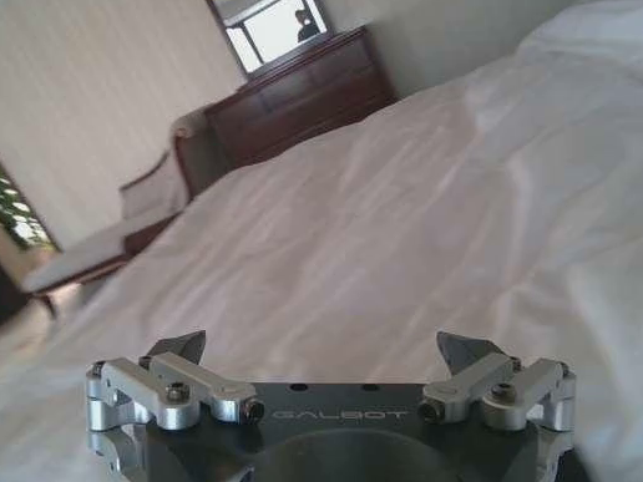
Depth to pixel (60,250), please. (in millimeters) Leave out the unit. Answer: 4380
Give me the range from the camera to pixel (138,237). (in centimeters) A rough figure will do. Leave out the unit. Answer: 190
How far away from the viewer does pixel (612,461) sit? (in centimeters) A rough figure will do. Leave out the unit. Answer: 27
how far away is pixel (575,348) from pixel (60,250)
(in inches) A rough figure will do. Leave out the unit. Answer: 188
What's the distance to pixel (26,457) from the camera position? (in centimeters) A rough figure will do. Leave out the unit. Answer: 55
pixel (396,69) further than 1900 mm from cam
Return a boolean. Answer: true
